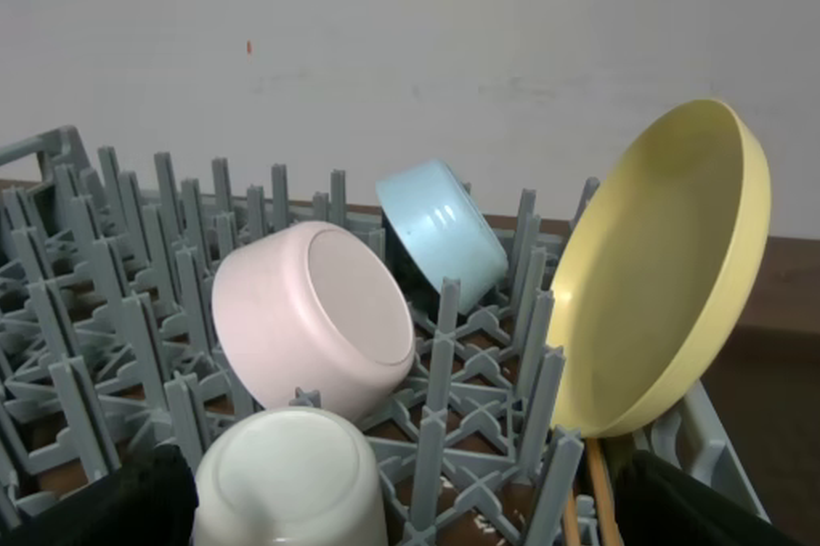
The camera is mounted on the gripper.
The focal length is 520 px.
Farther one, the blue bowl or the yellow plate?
The blue bowl
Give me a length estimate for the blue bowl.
About 10.2 cm
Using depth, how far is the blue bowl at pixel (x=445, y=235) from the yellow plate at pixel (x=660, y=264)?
About 12.9 cm
